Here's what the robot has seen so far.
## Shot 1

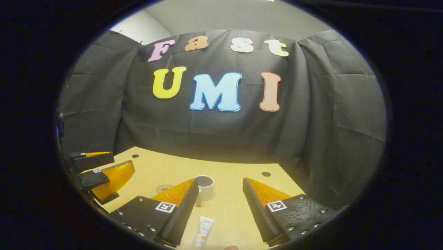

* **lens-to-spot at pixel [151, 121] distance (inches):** 31.1
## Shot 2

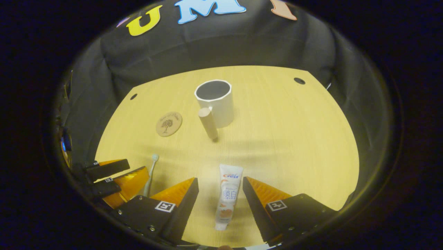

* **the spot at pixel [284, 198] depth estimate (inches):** 2.9
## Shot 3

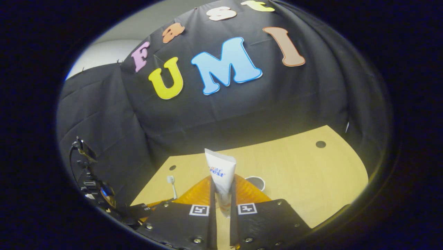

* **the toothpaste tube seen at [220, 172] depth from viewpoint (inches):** 4.4
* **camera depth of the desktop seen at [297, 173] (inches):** 12.2
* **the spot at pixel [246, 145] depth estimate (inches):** 27.1
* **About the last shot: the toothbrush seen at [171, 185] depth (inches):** 18.7
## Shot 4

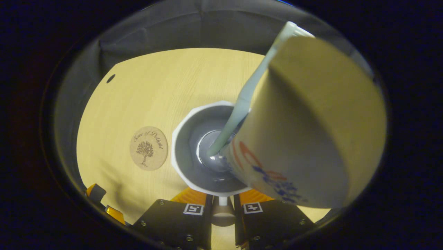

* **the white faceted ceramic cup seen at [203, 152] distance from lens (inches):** 5.3
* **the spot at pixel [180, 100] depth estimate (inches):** 8.3
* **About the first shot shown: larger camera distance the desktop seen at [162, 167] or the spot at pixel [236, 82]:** spot at pixel [236, 82]
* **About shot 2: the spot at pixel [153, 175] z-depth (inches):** 8.8
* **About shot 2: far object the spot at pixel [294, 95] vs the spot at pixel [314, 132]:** spot at pixel [294, 95]
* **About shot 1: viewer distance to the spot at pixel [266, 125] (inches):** 29.7
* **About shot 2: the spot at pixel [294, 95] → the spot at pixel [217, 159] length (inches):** 13.6
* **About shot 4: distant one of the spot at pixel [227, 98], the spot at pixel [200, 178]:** spot at pixel [227, 98]
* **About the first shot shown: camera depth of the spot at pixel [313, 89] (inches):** 25.1
